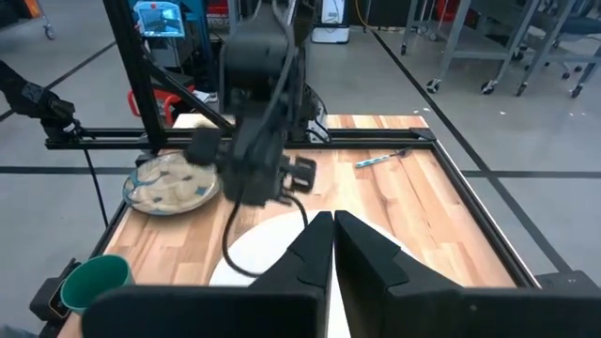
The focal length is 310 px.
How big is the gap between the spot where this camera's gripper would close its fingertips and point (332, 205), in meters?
0.55

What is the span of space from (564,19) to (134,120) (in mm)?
3781

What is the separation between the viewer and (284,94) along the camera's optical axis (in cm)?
31.1

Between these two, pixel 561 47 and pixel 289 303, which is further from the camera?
pixel 561 47

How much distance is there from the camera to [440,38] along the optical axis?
438.8 centimetres

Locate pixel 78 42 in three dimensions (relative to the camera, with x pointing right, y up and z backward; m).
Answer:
(-2.798, 1.608, -3.767)

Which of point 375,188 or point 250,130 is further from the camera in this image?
point 375,188

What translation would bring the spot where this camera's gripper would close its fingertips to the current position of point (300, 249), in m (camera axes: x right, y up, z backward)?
(-0.011, 0.000, 0.037)

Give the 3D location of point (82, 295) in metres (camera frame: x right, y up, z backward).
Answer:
(-0.300, -0.170, -0.411)

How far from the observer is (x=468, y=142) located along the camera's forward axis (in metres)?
2.35

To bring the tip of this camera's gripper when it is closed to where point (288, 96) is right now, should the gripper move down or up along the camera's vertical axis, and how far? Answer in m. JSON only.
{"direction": "up", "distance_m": 0.096}

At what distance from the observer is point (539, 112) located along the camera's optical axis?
2792 millimetres

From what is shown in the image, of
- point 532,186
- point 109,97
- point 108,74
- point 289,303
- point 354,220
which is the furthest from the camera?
point 108,74

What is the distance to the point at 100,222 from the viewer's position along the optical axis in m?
1.60

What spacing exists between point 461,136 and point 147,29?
2.55 m

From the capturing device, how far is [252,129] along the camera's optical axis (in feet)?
1.00

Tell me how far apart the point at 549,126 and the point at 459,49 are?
1.04m

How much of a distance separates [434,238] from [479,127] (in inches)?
92.36

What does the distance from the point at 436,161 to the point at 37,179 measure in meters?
2.23

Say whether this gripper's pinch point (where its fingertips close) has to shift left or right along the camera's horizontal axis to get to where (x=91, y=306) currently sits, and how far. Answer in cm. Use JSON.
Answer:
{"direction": "left", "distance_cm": 3.5}

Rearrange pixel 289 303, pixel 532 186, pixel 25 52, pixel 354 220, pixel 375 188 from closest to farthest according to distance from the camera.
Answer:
pixel 289 303, pixel 354 220, pixel 375 188, pixel 532 186, pixel 25 52

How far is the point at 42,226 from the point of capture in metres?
1.56

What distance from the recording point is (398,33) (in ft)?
15.14

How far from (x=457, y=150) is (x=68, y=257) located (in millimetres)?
2476

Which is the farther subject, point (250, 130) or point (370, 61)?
point (370, 61)

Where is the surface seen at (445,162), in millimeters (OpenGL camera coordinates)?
(365, 21, -770)

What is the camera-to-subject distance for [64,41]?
3.77 meters
